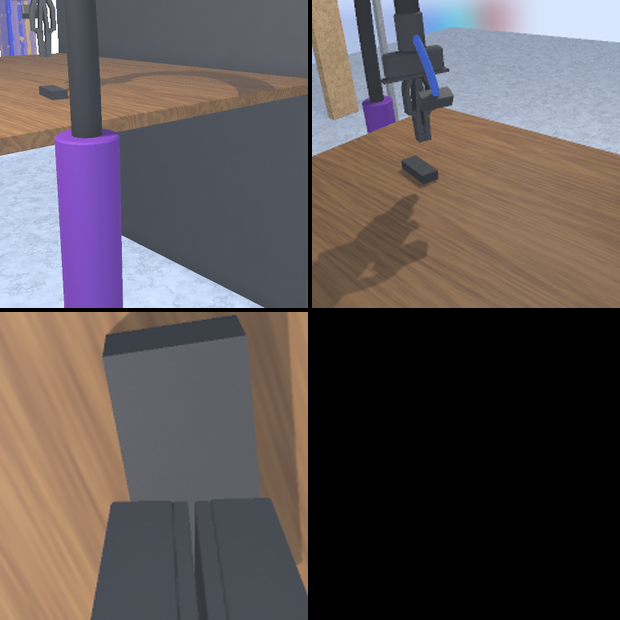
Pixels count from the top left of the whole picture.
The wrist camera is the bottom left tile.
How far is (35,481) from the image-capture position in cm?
19.8

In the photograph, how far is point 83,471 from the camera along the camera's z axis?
0.197 m

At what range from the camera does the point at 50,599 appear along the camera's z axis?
0.718 feet

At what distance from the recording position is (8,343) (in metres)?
0.178
